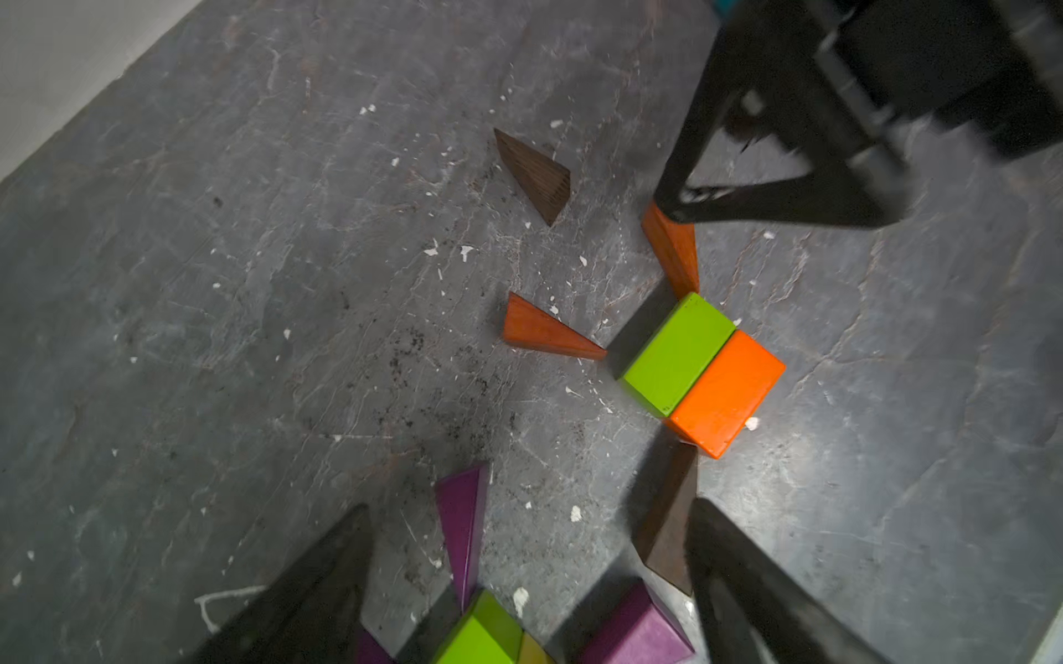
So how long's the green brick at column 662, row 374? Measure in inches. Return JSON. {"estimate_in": 2.4}
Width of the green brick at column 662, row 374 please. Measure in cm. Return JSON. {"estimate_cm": 2.9}
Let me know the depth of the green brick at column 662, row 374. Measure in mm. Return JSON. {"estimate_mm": 194}
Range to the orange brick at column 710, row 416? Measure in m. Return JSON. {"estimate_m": 0.187}
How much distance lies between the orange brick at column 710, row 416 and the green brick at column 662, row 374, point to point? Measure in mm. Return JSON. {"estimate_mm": 30}
